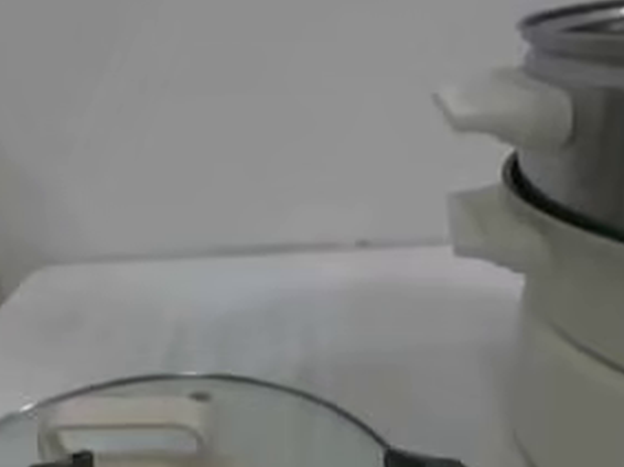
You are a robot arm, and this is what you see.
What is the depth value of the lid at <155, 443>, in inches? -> 13.7 inches.
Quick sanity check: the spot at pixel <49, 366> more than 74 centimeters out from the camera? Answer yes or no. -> No.
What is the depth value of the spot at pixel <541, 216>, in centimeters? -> 32.8 centimeters.
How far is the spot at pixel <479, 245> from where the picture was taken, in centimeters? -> 35.1 centimeters.
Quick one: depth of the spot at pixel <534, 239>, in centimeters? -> 33.5 centimeters.
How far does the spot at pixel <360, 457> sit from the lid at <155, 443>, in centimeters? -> 11.6 centimeters.
